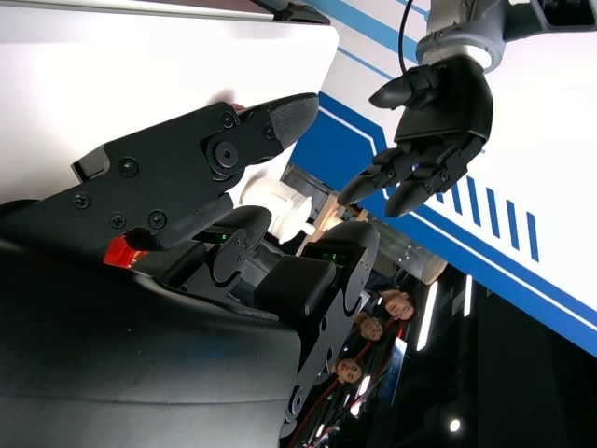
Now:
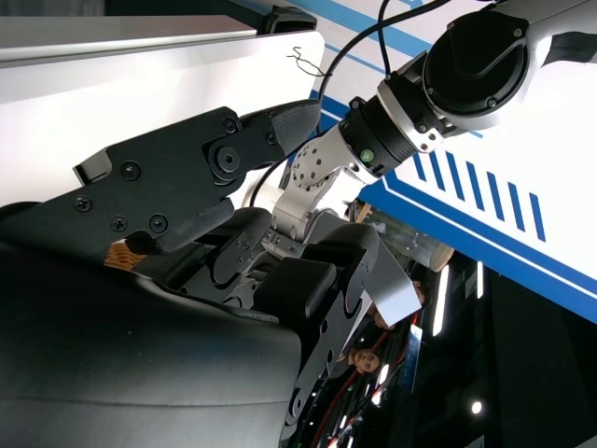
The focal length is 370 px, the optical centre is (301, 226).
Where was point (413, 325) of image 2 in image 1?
[398, 338]
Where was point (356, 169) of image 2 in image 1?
moved
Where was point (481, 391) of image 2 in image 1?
[461, 409]
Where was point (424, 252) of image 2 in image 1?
[417, 264]
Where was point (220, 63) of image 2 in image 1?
[234, 42]
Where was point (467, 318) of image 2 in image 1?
[452, 336]
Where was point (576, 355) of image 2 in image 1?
[557, 380]
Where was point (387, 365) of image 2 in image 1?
[369, 376]
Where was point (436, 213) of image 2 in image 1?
[432, 224]
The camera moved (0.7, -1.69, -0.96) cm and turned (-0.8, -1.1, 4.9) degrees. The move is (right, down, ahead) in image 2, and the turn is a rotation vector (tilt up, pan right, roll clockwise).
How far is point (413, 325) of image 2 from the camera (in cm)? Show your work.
In image 1: (398, 338)
Lens distortion: small
Without the rotation = (398, 338) rotated by (0.8, 1.1, -4.9) degrees = (414, 324)
Shift in x = 414 − 413 = 1 px, too small to triangulate
Depth by eye ≈ 473.9 cm
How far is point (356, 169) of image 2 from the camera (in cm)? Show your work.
In image 1: it moved, so can't triangulate
Depth by eye ≈ 34.6 cm
